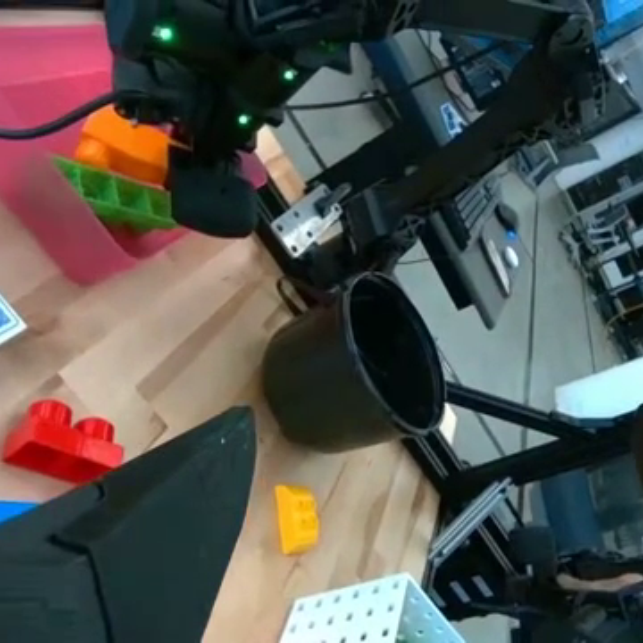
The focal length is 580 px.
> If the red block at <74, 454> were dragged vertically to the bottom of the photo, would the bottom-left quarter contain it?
yes
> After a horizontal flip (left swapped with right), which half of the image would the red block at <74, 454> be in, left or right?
right
